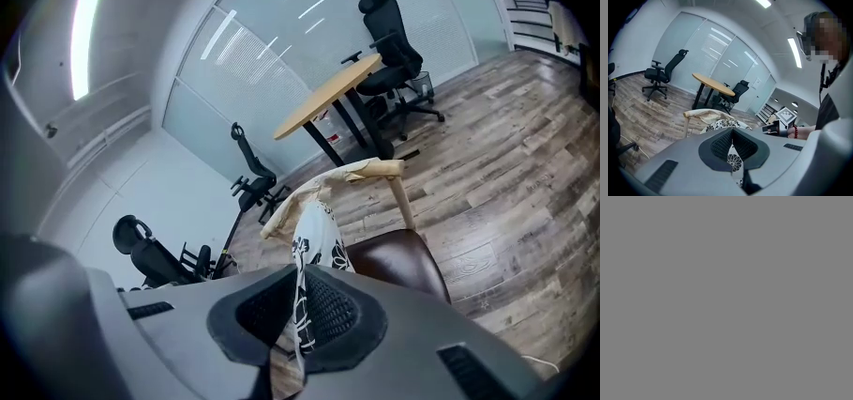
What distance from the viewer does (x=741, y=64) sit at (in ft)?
5.912

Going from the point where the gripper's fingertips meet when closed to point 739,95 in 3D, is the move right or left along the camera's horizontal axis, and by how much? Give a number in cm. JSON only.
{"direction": "right", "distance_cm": 22.4}

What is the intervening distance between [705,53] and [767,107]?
13.248 ft

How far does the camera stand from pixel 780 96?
4637mm

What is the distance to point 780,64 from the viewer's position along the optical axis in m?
2.310

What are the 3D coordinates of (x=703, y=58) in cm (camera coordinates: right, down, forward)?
(-82.6, -119.4, 138.4)

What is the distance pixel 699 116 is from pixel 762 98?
3221 millimetres

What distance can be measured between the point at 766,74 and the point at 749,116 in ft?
7.107

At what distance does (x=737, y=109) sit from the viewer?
261.9cm

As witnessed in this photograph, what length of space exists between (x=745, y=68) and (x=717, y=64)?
0.992 m

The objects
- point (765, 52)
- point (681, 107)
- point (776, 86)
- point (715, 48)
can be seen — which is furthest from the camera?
point (776, 86)

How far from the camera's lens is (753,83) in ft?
7.567

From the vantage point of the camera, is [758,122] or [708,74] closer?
[708,74]

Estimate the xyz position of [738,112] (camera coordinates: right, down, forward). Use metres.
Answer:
(0.281, 0.558, 2.375)

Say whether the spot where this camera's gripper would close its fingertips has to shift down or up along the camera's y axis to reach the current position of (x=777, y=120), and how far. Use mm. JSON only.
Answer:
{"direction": "down", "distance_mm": 24}

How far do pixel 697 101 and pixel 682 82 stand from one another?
1016 mm

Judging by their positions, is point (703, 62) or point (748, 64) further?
point (748, 64)

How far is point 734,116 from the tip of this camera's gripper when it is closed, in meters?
1.884

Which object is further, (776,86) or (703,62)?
(776,86)

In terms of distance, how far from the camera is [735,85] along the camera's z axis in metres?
2.039

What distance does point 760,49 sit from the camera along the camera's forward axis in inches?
68.60

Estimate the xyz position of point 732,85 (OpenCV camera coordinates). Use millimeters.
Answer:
(50, -494, 2039)

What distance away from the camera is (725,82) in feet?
5.861

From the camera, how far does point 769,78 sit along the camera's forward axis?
2486 millimetres

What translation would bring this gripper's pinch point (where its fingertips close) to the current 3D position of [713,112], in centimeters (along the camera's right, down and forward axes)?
(-12.9, 3.6, 26.3)

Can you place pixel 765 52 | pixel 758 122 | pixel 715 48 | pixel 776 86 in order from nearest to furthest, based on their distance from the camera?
pixel 715 48 < pixel 765 52 < pixel 758 122 < pixel 776 86

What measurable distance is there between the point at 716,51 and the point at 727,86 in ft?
3.700
